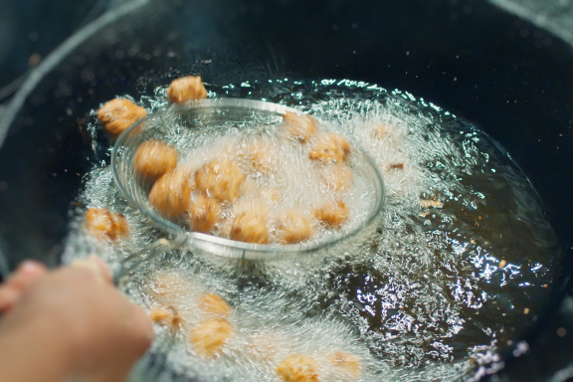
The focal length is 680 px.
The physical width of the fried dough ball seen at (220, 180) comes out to 3.1 cm.
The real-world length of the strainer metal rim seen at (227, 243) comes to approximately 16.2 cm.
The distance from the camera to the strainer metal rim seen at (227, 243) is 41.5 cm.
